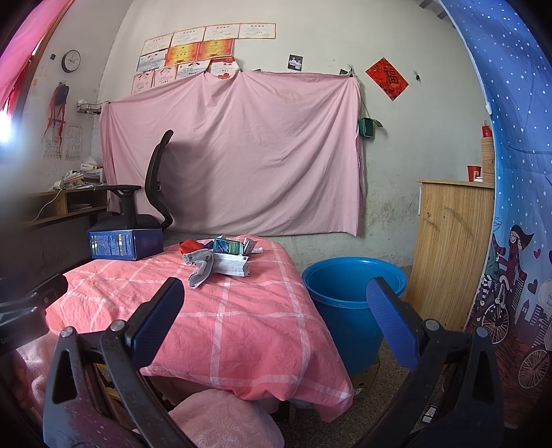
Checking: how far is the point at (249, 302) from my camera right now, in cm? Answer in JSON.

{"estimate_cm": 29.1}

Which one is more distant from the lens: the round blue plastic bucket at pixel (348, 303) or the point at (145, 102)? Answer in JSON.

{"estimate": "point at (145, 102)"}

Estimate the real-world distance between the round blue plastic bucket at pixel (348, 303) and the point at (191, 337). Measure in cm. Answer in JSON.

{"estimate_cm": 28.7}

